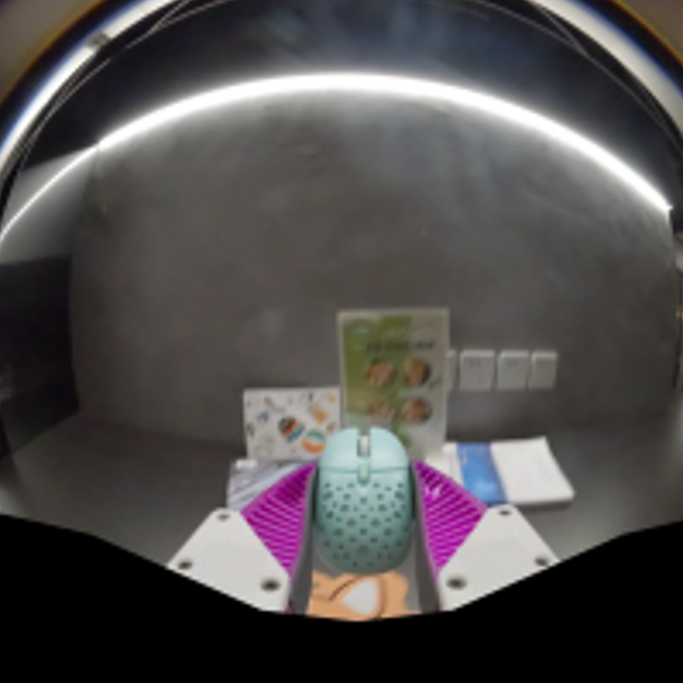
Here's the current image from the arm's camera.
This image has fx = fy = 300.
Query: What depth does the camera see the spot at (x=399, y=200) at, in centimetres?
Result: ~61.6 centimetres
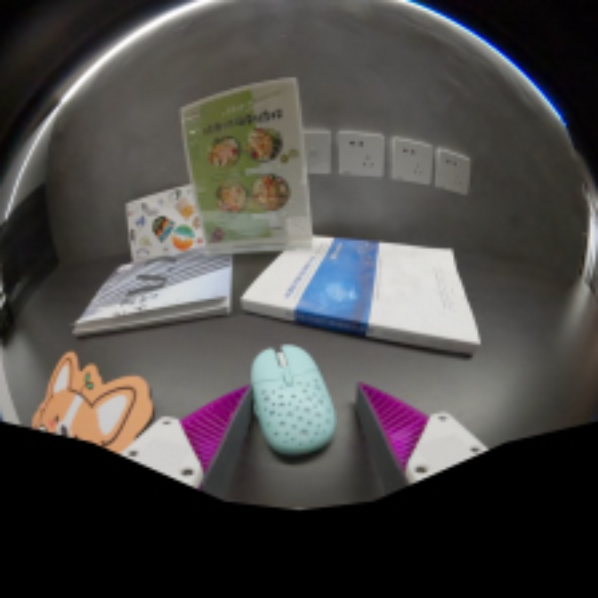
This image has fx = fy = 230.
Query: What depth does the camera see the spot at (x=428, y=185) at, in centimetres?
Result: ~37.7 centimetres
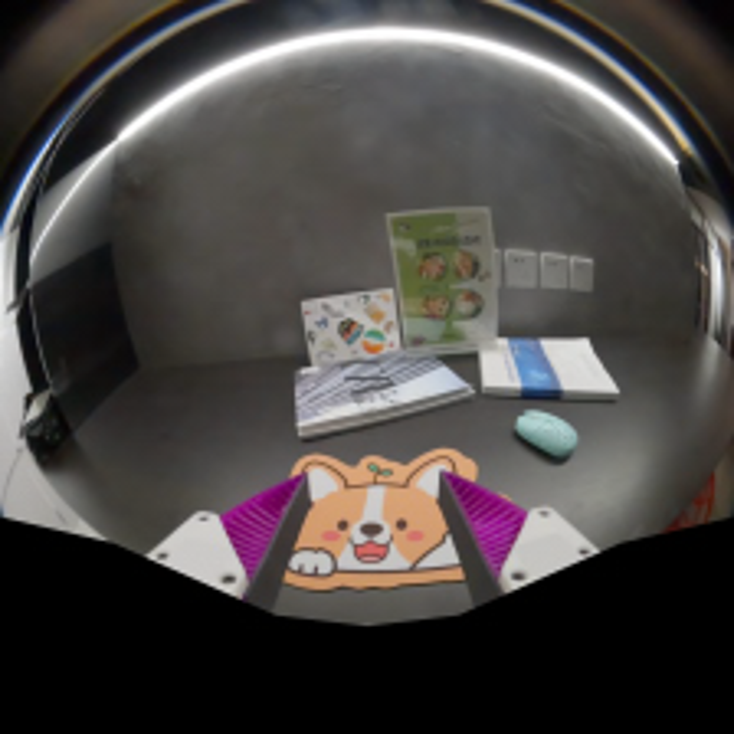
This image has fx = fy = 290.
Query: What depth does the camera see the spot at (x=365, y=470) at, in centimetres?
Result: ~35.0 centimetres
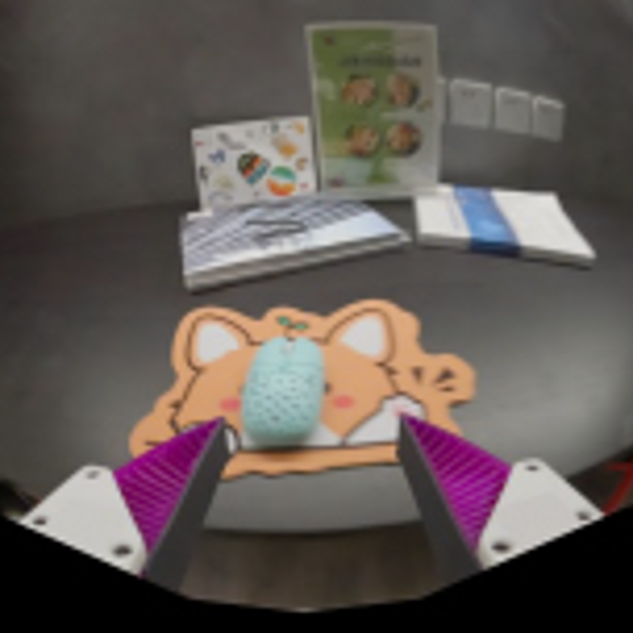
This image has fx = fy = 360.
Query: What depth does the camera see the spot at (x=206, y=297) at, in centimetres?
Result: ~40.3 centimetres
